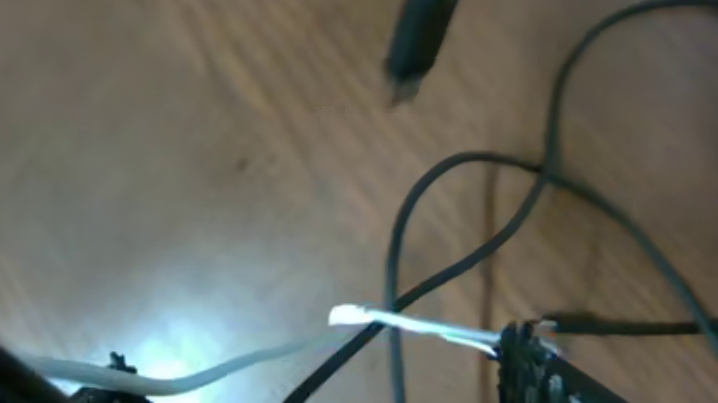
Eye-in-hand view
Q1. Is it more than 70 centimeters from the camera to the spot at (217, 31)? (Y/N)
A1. N

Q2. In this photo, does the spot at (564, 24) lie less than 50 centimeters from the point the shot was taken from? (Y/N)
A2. Y

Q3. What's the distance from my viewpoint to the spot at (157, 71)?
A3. I'd estimate 31.6 centimeters.

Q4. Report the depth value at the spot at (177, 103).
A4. 31.3 centimeters from the camera.

